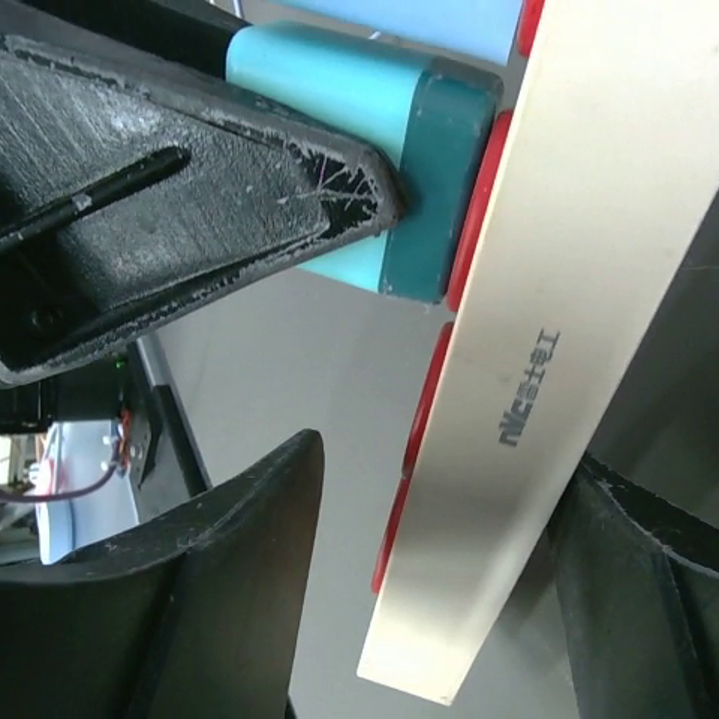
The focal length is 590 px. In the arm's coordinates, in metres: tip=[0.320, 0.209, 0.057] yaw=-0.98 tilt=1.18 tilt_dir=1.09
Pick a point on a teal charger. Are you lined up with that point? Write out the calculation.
Teal charger: at (418, 105)
Spot straight below the gripper: (543, 438)
Error right in the picture ≈ 0.046 m, ignoring height (the point only appears left of the landing spot because of the viewpoint)
Error up in the picture ≈ 0.056 m
Picture right, in the arm's axes = (cos(yaw), sin(yaw)) = (cos(-0.98), sin(-0.98)) = (0.557, -0.830)
Picture up, in the arm's axes = (-sin(yaw), cos(yaw)) = (0.830, 0.557)
Move = error right × picture right + error up × picture up = 0.046 × (0.557, -0.830) + 0.056 × (0.830, 0.557) = (0.072, -0.007) m
New position = tip + move = (0.320, 0.209) + (0.072, -0.007) = (0.392, 0.202) m
Length of the move = √(0.072² + (-0.007)²) = 0.072 m
Lined up (within 0.02 m)? 0.072 ≥ 0.02, so no
